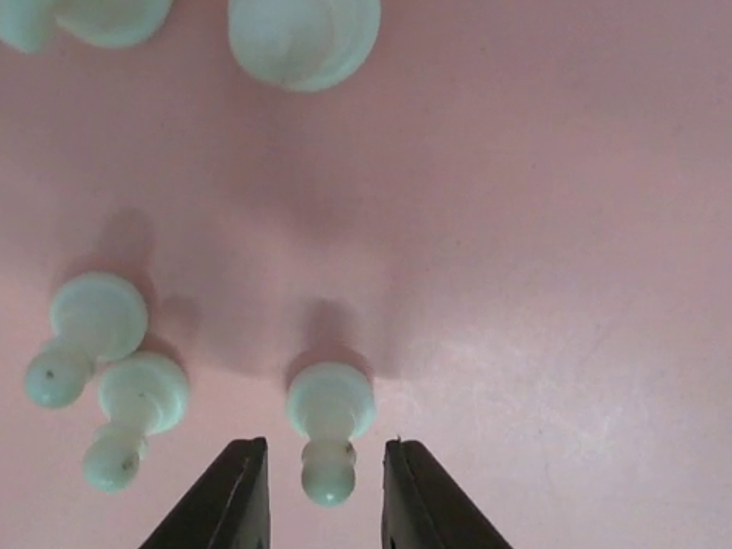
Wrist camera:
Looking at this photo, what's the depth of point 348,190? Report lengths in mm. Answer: Depth: 93 mm.
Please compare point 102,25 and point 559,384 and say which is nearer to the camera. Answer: Point 102,25 is closer to the camera.
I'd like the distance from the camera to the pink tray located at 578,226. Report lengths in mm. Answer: Looks like 97 mm.
